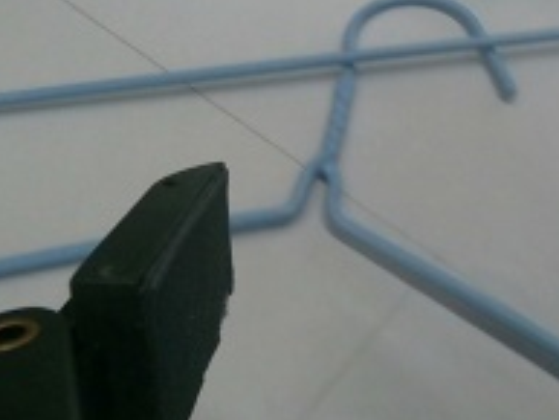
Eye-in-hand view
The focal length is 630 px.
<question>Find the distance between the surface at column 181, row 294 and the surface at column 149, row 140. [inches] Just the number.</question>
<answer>5.3</answer>
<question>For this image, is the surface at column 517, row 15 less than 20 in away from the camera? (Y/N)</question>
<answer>Y</answer>
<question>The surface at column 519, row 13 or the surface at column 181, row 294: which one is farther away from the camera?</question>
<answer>surface at column 519, row 13</answer>
